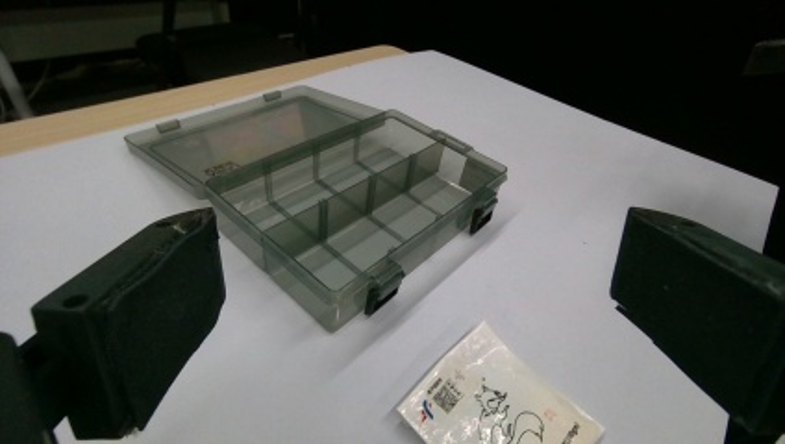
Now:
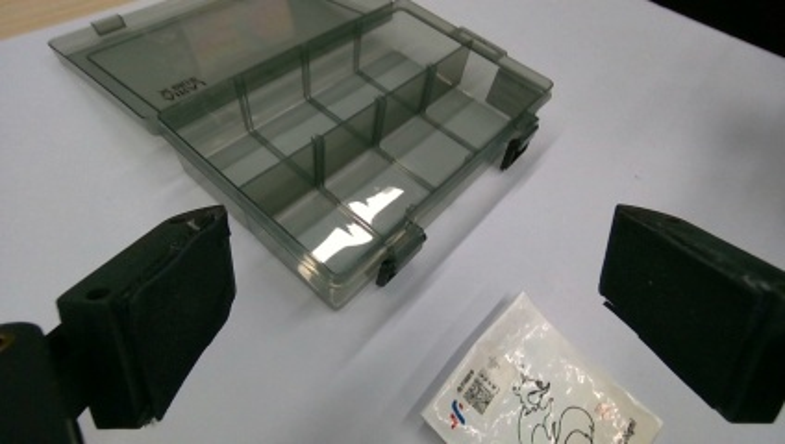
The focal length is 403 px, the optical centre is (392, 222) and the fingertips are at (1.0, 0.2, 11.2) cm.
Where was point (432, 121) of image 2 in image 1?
[415, 198]
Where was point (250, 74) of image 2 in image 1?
[275, 158]
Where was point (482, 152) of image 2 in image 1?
[447, 215]
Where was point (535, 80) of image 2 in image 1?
[494, 166]
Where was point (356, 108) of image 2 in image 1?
[352, 183]
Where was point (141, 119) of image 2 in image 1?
[191, 187]
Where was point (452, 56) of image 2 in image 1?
[429, 149]
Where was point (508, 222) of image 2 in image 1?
[474, 273]
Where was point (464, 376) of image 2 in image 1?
[433, 382]
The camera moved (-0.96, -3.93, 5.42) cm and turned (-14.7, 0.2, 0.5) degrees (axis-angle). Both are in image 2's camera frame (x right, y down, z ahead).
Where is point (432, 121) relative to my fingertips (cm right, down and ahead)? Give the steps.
Same point in image 1: (415, 198)
Lens distortion: small
With the camera's turn undone = (415, 198) rotated by (14.7, -0.2, -0.5) degrees = (414, 90)
Shift in y = 90 − 121 = -31 px
Pixels from centre = 90 − 222 = -132 px
Depth = (focal length × move down − pixels from centre × move ahead) ÷ shift = (403 × (-3.93) − (-132) × 5.42) ÷ (-31) = (-1583.79 − (-715.44)) ÷ (-31) = -868.35 ÷ (-31) = 28.0 cm
Right of the camera = (x − centre x) × depth ÷ focal length = (432 − 392) × 28.0 ÷ 403 = 2.8 cm
Down from the camera = (y − centre y) × depth ÷ focal length = (121 − 222) × 28.0 ÷ 403 = -7.0 cm
From the fingertips = (right, down, depth) − fingertips = (2.8, -7.0, 28.0) − (1.0, 0.2, 11.2) = (1.8, -7.2, 16.8) cm
Between the fingers? no
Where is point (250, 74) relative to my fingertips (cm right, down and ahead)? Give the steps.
Same point in image 1: (275, 158)
Lens distortion: small
With the camera's turn undone = (275, 158) rotated by (14.7, -0.2, -0.5) degrees = (263, 46)
Shift in y = 46 − 74 = -28 px
Pixels from centre = 46 − 222 = -176 px
Depth = (focal length × move down − pixels from centre × move ahead) ÷ shift = (403 × (-3.93) − (-176) × 5.42) ÷ (-28) = (-1583.79 − (-953.92)) ÷ (-28) = -629.87 ÷ (-28) = 22.5 cm
Right of the camera = (x − centre x) × depth ÷ focal length = (250 − 392) × 22.5 ÷ 403 = -7.9 cm
Down from the camera = (y − centre y) × depth ÷ focal length = (74 − 222) × 22.5 ÷ 403 = -8.3 cm
From the fingertips = (right, down, depth) − fingertips = (-7.9, -8.3, 22.5) − (1.0, 0.2, 11.2) = (-8.9, -8.5, 11.3) cm
Between the fingers? no
